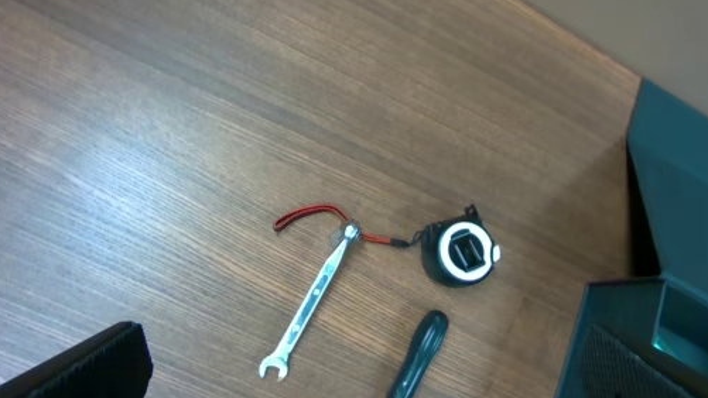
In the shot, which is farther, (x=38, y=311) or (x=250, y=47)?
(x=250, y=47)

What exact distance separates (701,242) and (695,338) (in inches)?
3.51

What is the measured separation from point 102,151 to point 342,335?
0.748ft

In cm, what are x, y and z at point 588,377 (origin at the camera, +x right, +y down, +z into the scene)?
(4.8, 3.7, 9.4)

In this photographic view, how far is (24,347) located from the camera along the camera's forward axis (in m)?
0.31

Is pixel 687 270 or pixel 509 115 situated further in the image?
pixel 509 115

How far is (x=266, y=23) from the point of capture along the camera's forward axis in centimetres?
40.1

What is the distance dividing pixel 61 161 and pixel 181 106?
9.4 centimetres

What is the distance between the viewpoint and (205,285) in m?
0.34

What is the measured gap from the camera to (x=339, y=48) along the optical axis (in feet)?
1.35

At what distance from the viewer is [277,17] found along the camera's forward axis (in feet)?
1.33

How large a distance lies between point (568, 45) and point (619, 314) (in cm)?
27.6

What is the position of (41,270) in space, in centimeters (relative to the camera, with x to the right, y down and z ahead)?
(-21.4, 4.9, 32.1)

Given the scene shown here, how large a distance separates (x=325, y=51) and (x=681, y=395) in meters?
0.38

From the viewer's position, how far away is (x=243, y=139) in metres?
0.37

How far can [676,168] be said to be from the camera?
1.510 feet

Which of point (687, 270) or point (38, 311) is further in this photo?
point (687, 270)

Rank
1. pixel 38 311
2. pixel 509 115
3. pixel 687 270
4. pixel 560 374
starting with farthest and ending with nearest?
pixel 509 115, pixel 560 374, pixel 687 270, pixel 38 311

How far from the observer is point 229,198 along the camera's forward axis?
360 mm

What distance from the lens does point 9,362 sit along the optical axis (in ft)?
1.00

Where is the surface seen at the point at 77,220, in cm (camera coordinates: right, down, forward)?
(-19.8, 1.5, 33.3)

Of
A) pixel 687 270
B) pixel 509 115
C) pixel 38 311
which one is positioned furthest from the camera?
pixel 509 115

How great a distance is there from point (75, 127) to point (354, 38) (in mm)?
239
